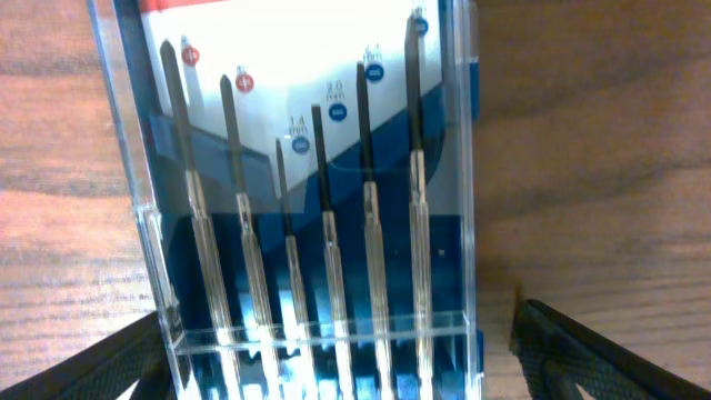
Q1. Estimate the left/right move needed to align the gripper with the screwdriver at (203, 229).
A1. About 3.3 cm left.

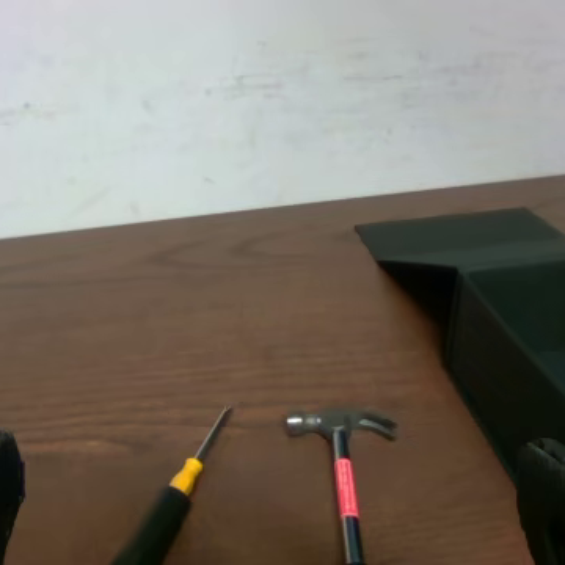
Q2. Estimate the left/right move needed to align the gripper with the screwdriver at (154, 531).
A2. About 5.9 cm left.

